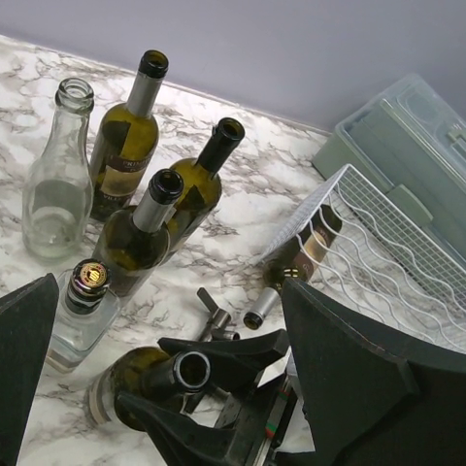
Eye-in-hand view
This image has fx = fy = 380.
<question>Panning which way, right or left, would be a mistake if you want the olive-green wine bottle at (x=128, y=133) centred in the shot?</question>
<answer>right</answer>
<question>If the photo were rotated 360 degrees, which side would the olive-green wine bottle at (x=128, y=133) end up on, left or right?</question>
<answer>left</answer>
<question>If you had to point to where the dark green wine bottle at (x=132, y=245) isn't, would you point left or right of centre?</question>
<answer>right</answer>
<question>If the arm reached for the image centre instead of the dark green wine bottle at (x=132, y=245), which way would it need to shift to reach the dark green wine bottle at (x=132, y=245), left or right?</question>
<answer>left</answer>
